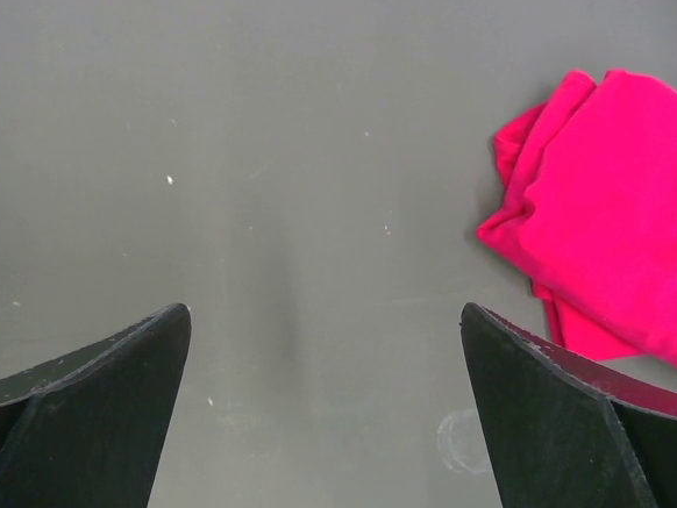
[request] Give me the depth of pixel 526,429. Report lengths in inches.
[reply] 4.0
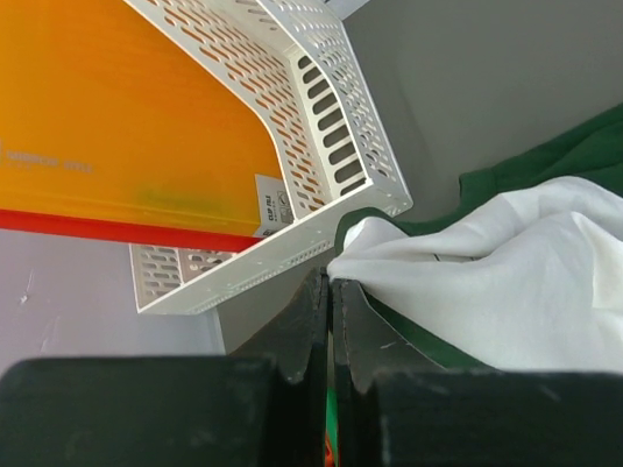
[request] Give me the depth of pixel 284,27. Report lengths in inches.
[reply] 14.8
